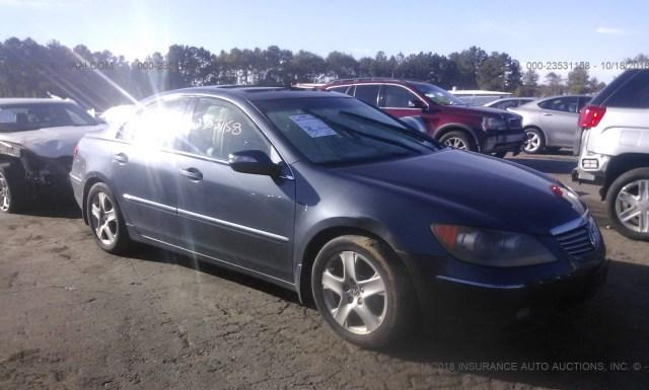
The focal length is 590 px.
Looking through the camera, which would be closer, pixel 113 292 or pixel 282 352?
pixel 282 352

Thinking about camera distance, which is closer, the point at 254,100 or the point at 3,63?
the point at 254,100

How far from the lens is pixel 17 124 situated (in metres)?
8.15

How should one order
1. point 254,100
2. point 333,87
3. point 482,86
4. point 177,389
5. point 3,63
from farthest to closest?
point 482,86 > point 3,63 > point 333,87 > point 254,100 > point 177,389

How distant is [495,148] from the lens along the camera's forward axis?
34.3 feet

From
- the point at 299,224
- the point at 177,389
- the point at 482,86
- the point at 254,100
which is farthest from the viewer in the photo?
the point at 482,86

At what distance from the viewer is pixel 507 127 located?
35.1 feet

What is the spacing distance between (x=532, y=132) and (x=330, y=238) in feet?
36.0

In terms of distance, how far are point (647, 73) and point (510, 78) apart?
32.1 metres

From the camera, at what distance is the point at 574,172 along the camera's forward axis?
19.8 feet

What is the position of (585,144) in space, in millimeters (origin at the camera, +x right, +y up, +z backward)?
(2598, 504, -5910)

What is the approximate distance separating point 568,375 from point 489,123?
7647 millimetres

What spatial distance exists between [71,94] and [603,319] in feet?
76.7

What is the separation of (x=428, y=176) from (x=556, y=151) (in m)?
12.0

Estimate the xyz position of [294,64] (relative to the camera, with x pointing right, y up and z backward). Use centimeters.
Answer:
(-102, 448, -2033)

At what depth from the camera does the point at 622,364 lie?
325 centimetres

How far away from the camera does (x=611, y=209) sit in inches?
227

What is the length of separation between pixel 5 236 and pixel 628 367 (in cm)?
602

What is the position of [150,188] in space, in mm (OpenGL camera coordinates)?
(-1390, 49, -4750)

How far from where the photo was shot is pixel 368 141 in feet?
14.3

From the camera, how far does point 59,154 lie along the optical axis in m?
7.27

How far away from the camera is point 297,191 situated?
370 centimetres

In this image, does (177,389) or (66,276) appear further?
(66,276)
